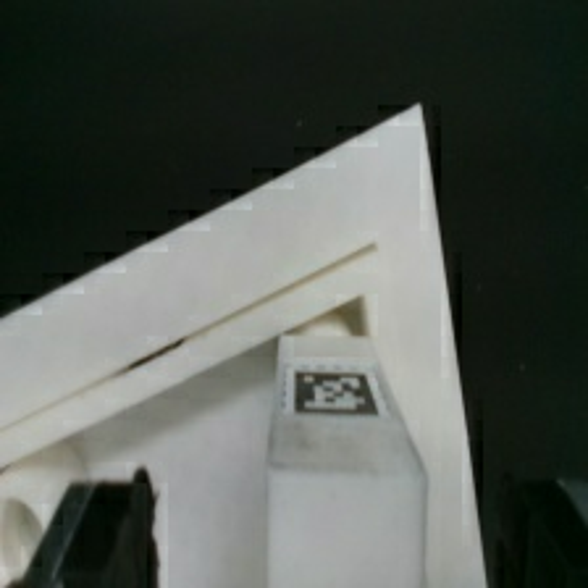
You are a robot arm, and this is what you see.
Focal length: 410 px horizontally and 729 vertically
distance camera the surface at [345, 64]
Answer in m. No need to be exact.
0.16m
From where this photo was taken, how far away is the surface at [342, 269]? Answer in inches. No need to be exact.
5in
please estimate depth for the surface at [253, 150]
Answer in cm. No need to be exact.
16cm
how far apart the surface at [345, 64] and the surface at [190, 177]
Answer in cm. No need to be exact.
7cm
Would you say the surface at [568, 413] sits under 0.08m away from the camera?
Nope
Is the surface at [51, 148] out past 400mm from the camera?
Nope
